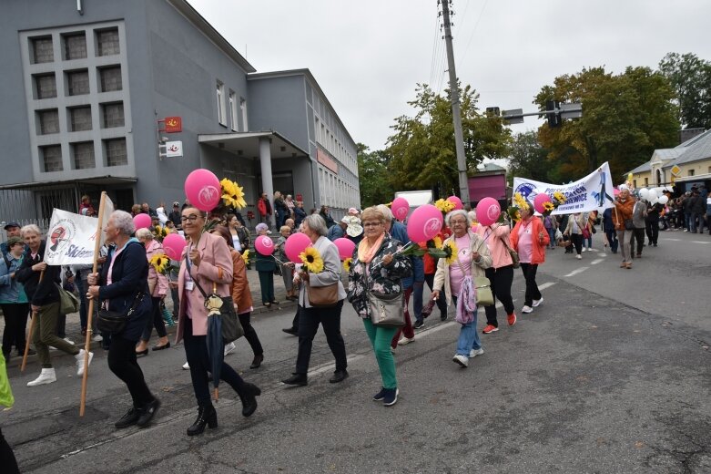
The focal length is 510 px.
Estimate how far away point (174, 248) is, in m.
6.102
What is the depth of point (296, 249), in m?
5.207
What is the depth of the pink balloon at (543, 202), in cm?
865.6
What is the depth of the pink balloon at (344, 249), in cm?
610.9
